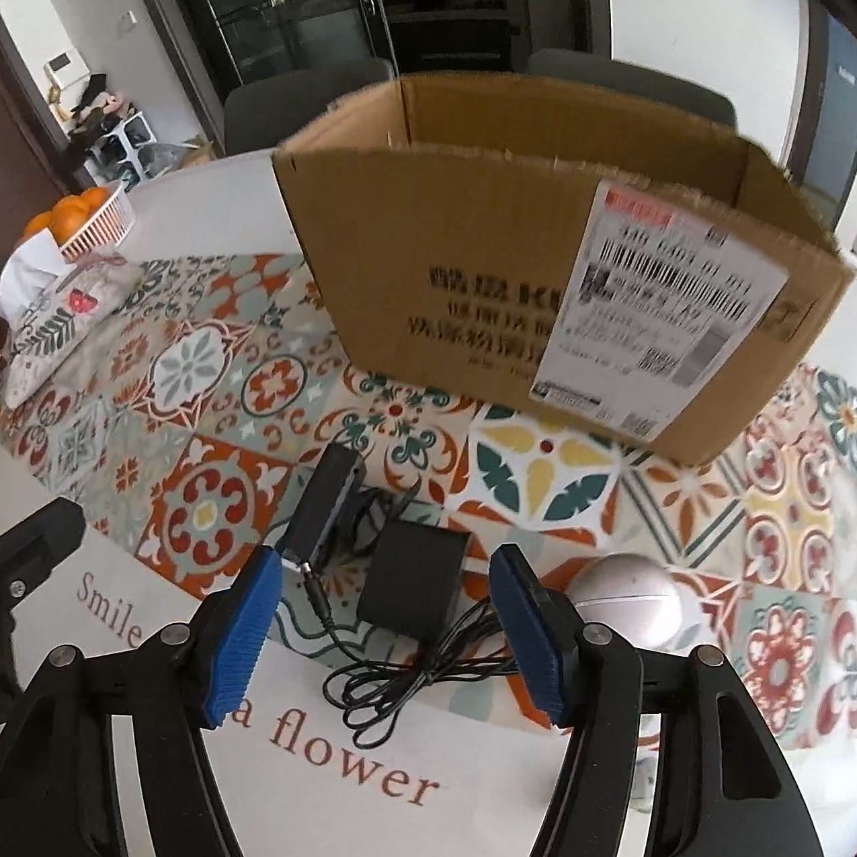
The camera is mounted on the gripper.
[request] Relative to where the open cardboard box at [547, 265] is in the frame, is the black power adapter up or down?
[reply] down
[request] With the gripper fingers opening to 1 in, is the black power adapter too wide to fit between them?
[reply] Yes
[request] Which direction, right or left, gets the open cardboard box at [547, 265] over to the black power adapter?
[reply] left
